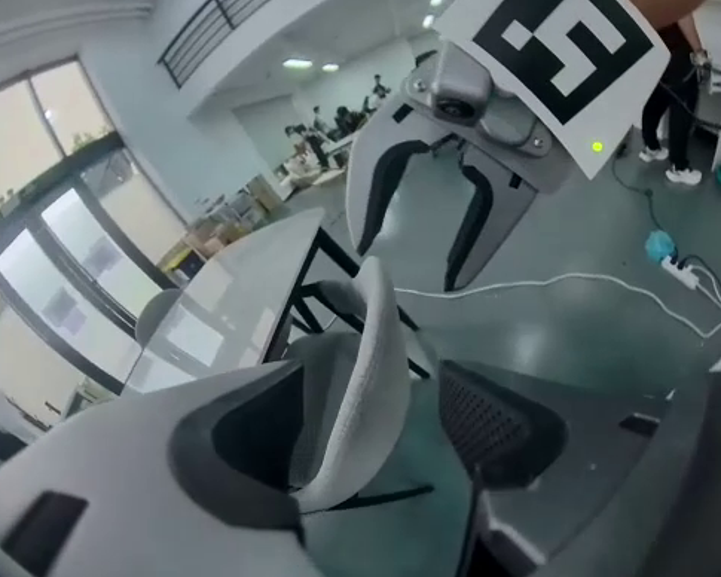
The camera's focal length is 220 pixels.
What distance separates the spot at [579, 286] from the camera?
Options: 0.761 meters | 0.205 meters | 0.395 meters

0.761 meters

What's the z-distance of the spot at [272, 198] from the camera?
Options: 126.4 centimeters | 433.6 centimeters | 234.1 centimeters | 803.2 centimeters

433.6 centimeters

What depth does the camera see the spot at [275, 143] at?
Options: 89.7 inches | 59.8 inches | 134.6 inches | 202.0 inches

202.0 inches

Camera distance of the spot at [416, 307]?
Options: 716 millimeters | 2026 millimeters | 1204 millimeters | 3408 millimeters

1204 millimeters

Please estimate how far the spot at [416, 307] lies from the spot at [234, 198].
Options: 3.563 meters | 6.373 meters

3.563 meters

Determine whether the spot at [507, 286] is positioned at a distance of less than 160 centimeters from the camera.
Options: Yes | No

Yes

